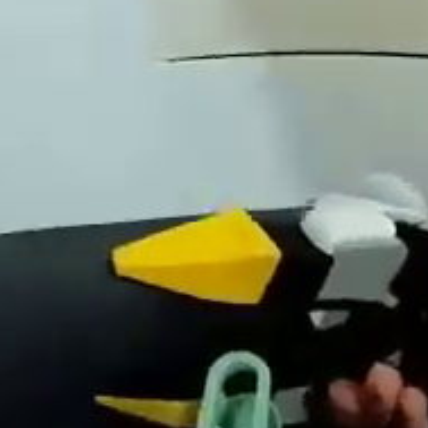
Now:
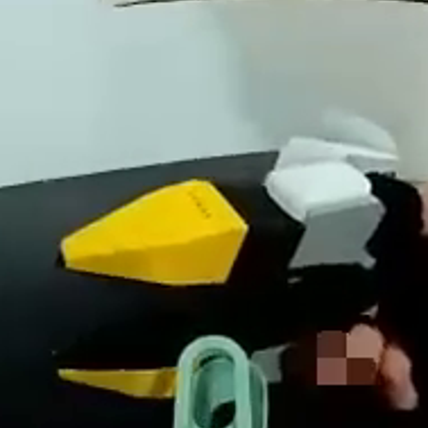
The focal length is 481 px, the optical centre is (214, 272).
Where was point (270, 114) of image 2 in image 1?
[311, 173]
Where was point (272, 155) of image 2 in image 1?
[308, 208]
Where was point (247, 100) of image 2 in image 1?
[291, 159]
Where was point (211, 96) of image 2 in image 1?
[255, 152]
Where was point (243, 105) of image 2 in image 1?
[286, 163]
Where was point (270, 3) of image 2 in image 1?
[314, 62]
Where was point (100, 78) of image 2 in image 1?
[149, 128]
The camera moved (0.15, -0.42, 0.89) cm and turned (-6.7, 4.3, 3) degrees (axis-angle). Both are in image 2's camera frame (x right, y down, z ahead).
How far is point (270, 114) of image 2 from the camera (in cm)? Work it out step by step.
Match in image 1: (311, 173)
Lens distortion: too large to triangulate
Estimated depth ~ 43.4 cm
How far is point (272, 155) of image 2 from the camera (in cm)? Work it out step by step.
Match in image 1: (308, 208)
Lens distortion: small
With the camera's turn undone = (308, 208) rotated by (6.7, -4.3, -3) degrees = (268, 147)
Parallax in y = 147 - 155 = -8 px, too small to triangulate
Estimated depth ~ 44.3 cm
